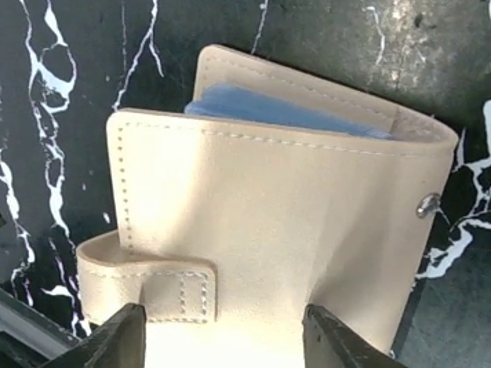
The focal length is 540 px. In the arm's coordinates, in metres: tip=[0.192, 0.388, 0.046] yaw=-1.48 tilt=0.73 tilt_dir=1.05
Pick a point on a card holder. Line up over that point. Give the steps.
Card holder: at (250, 221)
Spot straight below the gripper: (232, 316)
Gap right in the image ≈ 0.005 m
Gap up in the image ≈ 0.030 m
Image right, in the arm's axes = (cos(yaw), sin(yaw)) = (cos(-1.48), sin(-1.48)) = (0.091, -0.996)
Image up, in the arm's axes = (-sin(yaw), cos(yaw)) = (0.996, 0.091)
Move = gap right × image right + gap up × image up = 0.005 × (0.091, -0.996) + 0.030 × (0.996, 0.091) = (0.030, -0.002) m
New position = tip + move = (0.192, 0.388) + (0.030, -0.002) = (0.222, 0.386) m
Distance to move = √(0.030² + (-0.002)²) = 0.030 m
Lined up to begin with (within 0.02 m)? 0.030 ≥ 0.02, so no
